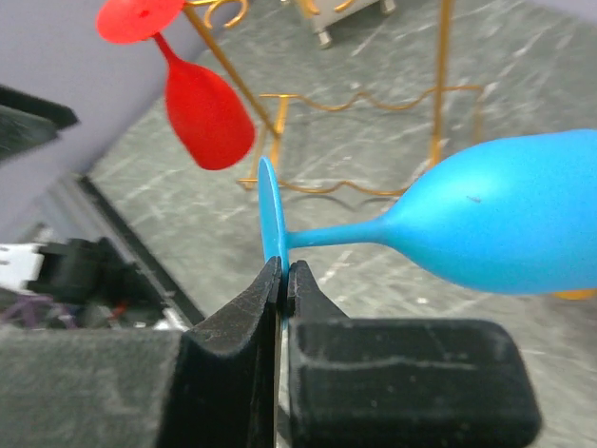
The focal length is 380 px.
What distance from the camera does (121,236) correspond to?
65.4cm

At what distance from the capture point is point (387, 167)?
21.74 inches

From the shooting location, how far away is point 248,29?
28.87 inches

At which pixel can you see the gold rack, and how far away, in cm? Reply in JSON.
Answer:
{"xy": [440, 80], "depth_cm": 39.2}

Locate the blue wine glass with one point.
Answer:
(506, 224)

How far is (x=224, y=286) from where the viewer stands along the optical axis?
566 millimetres

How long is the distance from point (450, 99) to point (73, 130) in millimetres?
675

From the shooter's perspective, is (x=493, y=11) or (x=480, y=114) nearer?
(x=480, y=114)

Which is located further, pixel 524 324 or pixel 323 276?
pixel 323 276

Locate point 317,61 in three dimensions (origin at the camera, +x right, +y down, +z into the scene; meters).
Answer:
(0.035, -0.288, 0.657)

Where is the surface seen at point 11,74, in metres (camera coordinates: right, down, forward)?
(-0.451, -0.235, 0.586)

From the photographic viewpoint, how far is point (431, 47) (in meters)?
0.599

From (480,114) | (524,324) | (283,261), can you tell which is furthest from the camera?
(480,114)

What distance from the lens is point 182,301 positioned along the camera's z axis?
0.581 m

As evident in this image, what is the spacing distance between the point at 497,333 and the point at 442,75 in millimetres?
409

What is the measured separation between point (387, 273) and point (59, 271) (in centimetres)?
42.9

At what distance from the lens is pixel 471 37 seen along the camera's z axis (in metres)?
0.583

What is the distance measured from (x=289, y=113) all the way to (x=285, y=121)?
1.6 centimetres

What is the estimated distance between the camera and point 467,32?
1.932 feet
